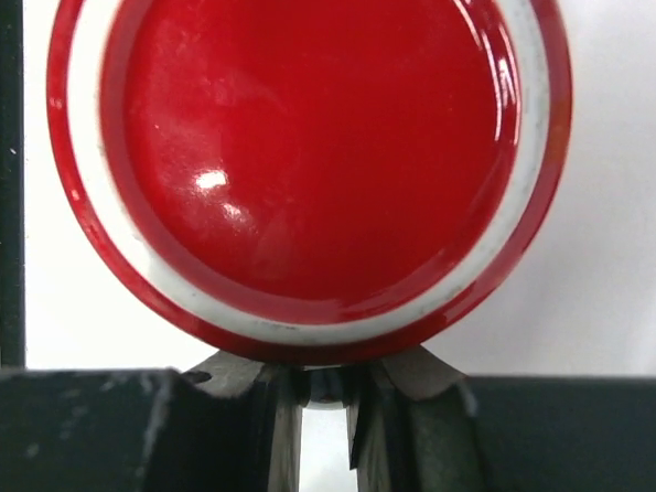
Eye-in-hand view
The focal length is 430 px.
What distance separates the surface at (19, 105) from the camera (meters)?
0.168

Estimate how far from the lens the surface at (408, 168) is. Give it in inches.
3.1

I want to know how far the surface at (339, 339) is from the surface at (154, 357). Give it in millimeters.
125

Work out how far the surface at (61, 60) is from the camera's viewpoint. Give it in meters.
0.071

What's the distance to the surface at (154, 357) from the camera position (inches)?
7.0

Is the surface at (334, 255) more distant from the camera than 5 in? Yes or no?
No

